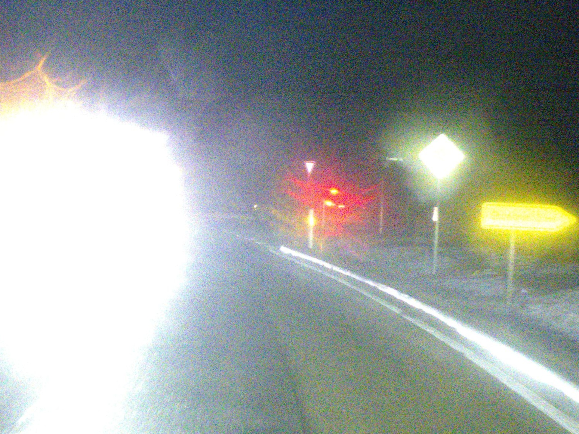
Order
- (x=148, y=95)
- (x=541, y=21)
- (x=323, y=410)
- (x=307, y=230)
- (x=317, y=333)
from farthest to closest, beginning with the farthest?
(x=148, y=95), (x=307, y=230), (x=541, y=21), (x=317, y=333), (x=323, y=410)

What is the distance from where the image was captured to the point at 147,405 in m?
9.49

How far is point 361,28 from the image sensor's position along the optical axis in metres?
23.2

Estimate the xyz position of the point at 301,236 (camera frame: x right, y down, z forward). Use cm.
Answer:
(31, 51, 3319)

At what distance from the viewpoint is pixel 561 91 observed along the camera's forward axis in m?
23.9

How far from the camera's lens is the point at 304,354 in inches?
498

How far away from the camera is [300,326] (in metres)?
14.9

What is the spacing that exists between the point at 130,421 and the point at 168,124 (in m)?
68.8

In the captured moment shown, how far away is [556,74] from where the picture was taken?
2546 cm

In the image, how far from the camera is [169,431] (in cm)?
825

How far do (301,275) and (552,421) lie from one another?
15.1m

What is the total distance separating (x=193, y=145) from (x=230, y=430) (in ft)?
227

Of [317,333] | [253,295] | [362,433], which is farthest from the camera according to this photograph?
[253,295]

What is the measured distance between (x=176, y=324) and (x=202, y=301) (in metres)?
3.21

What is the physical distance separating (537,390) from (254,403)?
8.02 ft

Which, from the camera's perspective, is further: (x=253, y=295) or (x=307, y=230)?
(x=307, y=230)

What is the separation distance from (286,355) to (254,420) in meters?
3.56

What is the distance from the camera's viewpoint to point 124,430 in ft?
27.8

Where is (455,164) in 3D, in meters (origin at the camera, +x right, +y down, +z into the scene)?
(3.02, -0.95, 23.28)

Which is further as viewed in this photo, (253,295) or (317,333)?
(253,295)

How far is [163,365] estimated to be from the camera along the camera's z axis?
11.6m

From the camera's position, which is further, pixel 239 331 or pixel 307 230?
pixel 307 230

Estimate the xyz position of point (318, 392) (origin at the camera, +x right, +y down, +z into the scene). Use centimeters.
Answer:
(23, 139, 1018)
